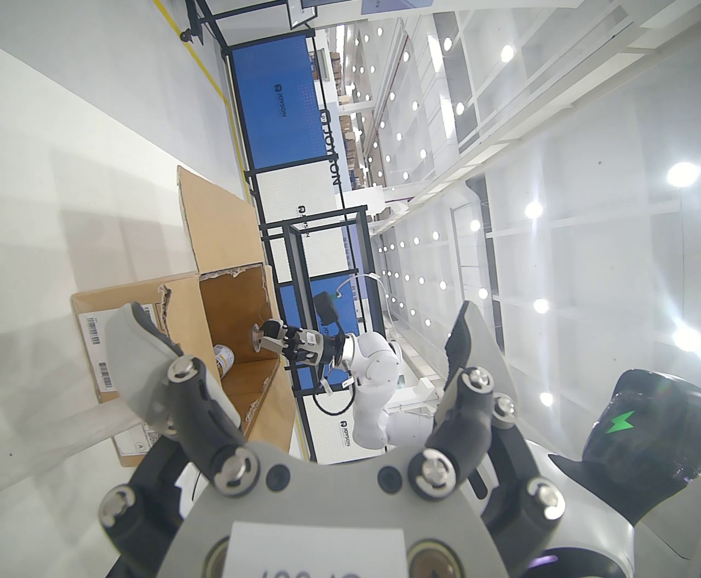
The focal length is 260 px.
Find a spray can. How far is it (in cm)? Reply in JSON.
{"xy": [222, 354], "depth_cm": 52.2}
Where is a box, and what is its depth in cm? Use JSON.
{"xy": [215, 304], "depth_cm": 59.6}
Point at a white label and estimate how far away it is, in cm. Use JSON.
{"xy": [91, 322], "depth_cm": 30.7}
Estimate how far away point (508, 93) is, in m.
3.71
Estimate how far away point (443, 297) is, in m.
6.29
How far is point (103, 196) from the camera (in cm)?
36.6
